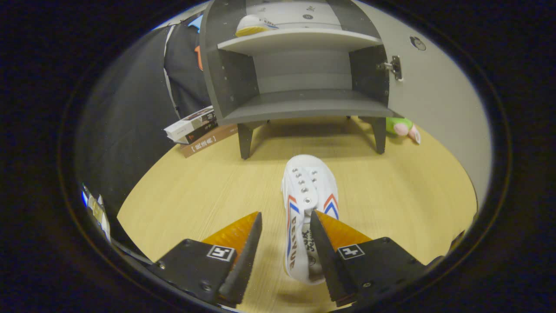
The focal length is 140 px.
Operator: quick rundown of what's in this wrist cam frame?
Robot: A white sneaker with red and blue stripes sits on a light wood surface between the two gripper fingers. Behind it is a small open cabinet with shelves, with another shoe partly visible up on it. There are some boxes or books stacked to the left and a green and pink item to the right.
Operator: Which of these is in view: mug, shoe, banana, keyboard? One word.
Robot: shoe
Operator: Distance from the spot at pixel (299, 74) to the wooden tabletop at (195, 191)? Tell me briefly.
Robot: Roughly 51.9 centimeters.
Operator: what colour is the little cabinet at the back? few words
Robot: dark grey
